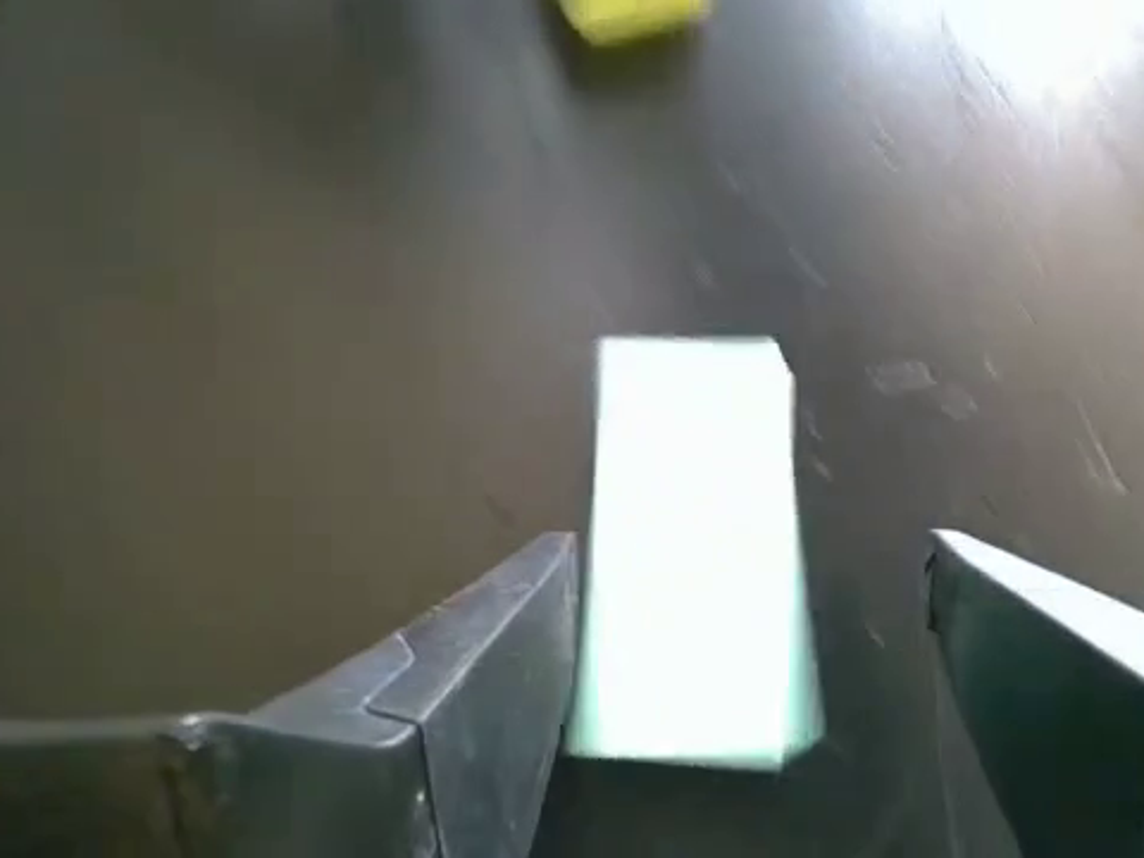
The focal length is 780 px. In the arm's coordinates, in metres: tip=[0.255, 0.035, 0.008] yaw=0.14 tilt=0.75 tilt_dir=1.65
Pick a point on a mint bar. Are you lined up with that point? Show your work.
Mint bar: at (694, 549)
Spot straight below the gripper: (754, 577)
Gap right in the image ≈ -0.009 m
Gap up in the image ≈ 0.004 m
Image right, in the arm's axes = (cos(yaw), sin(yaw)) = (cos(0.14), sin(0.14)) = (0.990, 0.140)
Image up, in the arm's axes = (-sin(yaw), cos(yaw)) = (-0.140, 0.990)
Move = gap right × image right + gap up × image up = -0.009 × (0.990, 0.140) + 0.004 × (-0.140, 0.990) = (-0.009, 0.003) m
New position = tip + move = (0.255, 0.035) + (-0.009, 0.003) = (0.246, 0.038) m
Length of the move = √((-0.009)² + 0.003²) = 0.009 m
Lined up (within 0.02 m)? 0.009 < 0.02, so yes
